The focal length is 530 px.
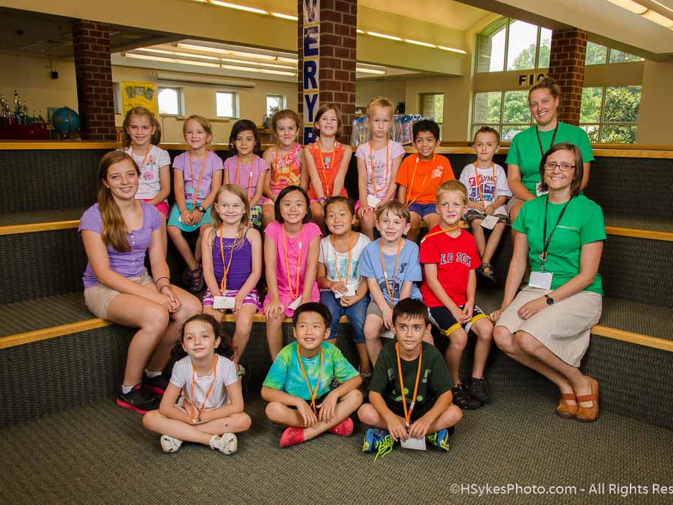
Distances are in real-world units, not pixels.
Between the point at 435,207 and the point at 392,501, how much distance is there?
1847 mm

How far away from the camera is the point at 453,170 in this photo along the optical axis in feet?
12.3

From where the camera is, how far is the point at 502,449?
203cm

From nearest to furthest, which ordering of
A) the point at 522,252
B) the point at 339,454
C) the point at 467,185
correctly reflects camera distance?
the point at 339,454 → the point at 522,252 → the point at 467,185

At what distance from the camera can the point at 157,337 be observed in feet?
7.87

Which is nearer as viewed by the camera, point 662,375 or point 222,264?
point 662,375

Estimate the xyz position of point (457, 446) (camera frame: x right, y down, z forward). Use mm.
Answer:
(471, 755, 2058)

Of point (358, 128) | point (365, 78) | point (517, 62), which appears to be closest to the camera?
point (358, 128)

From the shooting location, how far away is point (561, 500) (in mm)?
1737

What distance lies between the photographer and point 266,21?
921 cm

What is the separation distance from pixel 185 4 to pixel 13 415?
757cm

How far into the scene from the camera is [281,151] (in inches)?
136

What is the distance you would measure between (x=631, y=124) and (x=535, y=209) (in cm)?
1129

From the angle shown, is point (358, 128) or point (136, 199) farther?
point (358, 128)

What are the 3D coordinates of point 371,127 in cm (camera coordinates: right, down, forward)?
(22, -78, 330)

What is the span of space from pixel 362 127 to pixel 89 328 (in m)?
2.66

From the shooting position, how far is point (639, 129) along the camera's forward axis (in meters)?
11.2

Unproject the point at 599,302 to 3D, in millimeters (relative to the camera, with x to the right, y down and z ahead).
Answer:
(1183, 226, 2361)

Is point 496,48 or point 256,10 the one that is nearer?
point 256,10

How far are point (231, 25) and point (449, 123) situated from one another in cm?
759

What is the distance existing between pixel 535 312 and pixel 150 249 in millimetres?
1838

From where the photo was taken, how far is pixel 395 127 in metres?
4.86

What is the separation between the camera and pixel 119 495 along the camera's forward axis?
5.89ft
